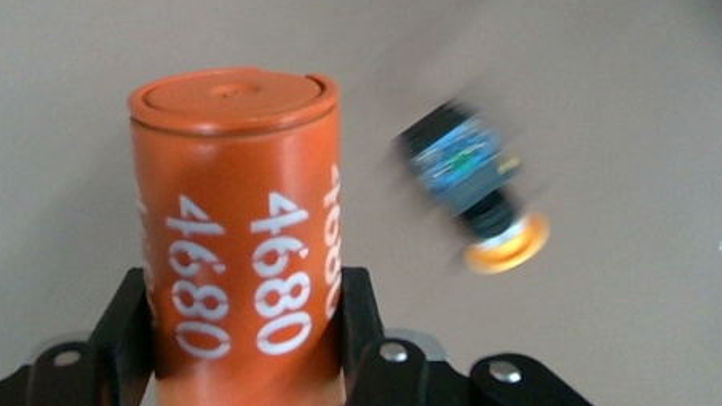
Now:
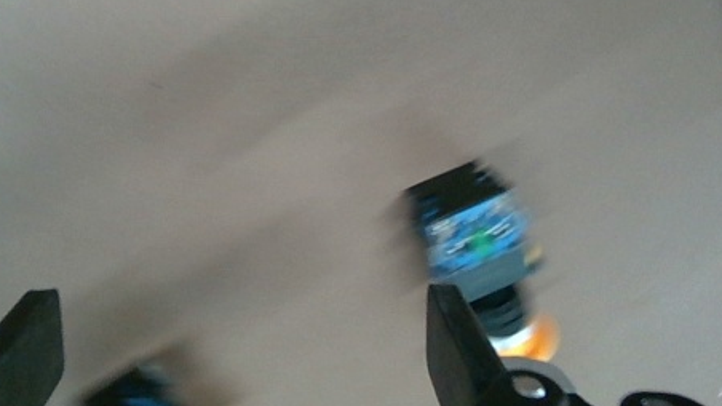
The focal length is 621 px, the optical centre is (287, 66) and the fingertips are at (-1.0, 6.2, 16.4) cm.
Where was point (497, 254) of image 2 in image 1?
[476, 168]
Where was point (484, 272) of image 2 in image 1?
[469, 184]
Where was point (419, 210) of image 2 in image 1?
[410, 148]
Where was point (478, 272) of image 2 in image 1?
[464, 185]
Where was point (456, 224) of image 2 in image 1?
[435, 151]
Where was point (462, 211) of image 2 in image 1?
[438, 139]
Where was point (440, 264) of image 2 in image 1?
[431, 186]
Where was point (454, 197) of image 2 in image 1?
[433, 130]
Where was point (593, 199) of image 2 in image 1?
[554, 107]
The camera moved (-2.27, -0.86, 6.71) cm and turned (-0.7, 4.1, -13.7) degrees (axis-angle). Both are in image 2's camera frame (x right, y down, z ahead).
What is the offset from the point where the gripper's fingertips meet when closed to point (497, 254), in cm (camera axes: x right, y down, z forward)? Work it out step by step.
Same point in image 1: (476, 168)
Lens distortion: small
With the camera's turn undone = (476, 168) rotated by (0.7, -4.1, 13.7) degrees = (401, 194)
Shift in x = 401 − 497 = -96 px
Pixels from centre = 401 − 287 = 114 px
Depth = (focal length × move right − pixels from centre × move ahead) ÷ shift = (621 × (-2.27) − 114 × 6.71) ÷ (-96) = (-1409.67 − 764.94) ÷ (-96) = -2174.61 ÷ (-96) = 22.7 cm
Right of the camera = (x − centre x) × depth ÷ focal length = (497 − 287) × 22.7 ÷ 621 = 7.7 cm
Down from the camera = (y − centre y) × depth ÷ focal length = (254 − 66) × 22.7 ÷ 621 = 6.9 cm
Offset = (right, down, depth) − fingertips = (7.7, 6.9, 22.7) − (-1.0, 6.2, 16.4) = (8.7, 0.7, 6.3) cm
Is that point where the fingertips would close? no
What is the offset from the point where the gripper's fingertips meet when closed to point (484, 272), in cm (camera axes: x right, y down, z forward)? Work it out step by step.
Same point in image 1: (469, 184)
Lens distortion: small
With the camera's turn undone = (469, 184) rotated by (0.7, -4.1, 13.7) degrees = (390, 208)
Shift in x = 390 − 484 = -94 px
Pixels from centre = 390 − 287 = 103 px
Depth = (focal length × move right − pixels from centre × move ahead) ÷ shift = (621 × (-2.27) − 103 × 6.71) ÷ (-94) = (-1409.67 − 691.13) ÷ (-94) = -2100.8 ÷ (-94) = 22.3 cm
Right of the camera = (x − centre x) × depth ÷ focal length = (484 − 287) × 22.3 ÷ 621 = 7.1 cm
Down from the camera = (y − centre y) × depth ÷ focal length = (272 − 66) × 22.3 ÷ 621 = 7.4 cm
Offset = (right, down, depth) − fingertips = (7.1, 7.4, 22.3) − (-1.0, 6.2, 16.4) = (8.1, 1.2, 5.9) cm
Is that point where the fingertips would close? no
